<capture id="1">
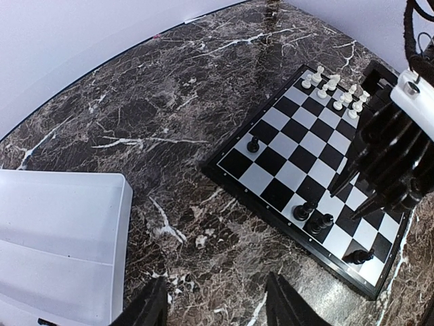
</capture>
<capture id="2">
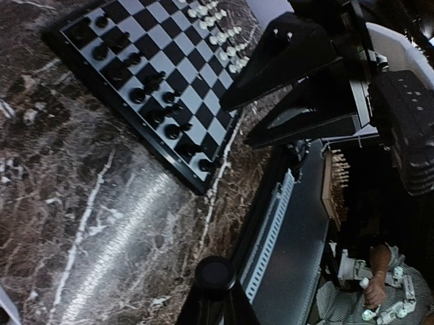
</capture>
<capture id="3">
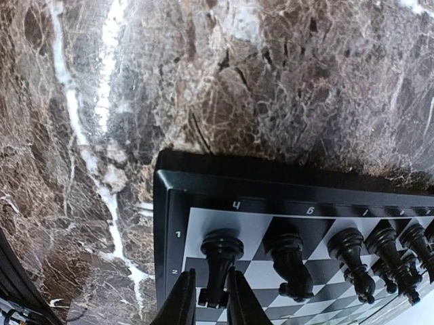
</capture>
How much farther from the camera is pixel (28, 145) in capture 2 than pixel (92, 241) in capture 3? 4.7 centimeters
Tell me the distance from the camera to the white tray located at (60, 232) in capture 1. approx. 25.1 centimeters
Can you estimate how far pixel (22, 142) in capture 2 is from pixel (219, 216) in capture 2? approx. 28.2 centimeters
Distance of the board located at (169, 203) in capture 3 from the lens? approx. 8.3 centimeters
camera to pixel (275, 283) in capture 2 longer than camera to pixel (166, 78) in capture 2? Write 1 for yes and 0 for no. 1
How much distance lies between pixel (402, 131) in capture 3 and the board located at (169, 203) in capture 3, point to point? approx. 11.3 centimeters
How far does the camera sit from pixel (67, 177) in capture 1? approx. 26.3 centimeters
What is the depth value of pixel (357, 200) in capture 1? approx. 26.0 centimeters
